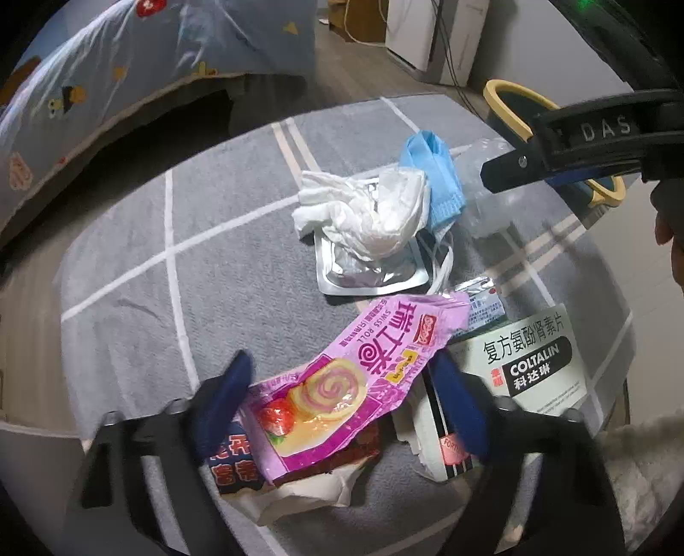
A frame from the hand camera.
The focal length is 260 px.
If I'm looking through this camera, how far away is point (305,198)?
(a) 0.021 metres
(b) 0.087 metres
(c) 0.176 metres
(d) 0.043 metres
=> c
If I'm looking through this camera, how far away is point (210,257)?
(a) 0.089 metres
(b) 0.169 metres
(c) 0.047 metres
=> b
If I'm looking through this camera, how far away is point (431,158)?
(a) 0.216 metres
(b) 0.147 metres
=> b
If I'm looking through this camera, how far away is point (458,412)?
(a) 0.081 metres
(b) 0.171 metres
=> a
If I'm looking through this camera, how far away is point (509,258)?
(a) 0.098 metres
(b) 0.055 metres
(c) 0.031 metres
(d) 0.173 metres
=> d
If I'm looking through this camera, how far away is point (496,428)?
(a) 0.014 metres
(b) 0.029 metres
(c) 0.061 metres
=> c
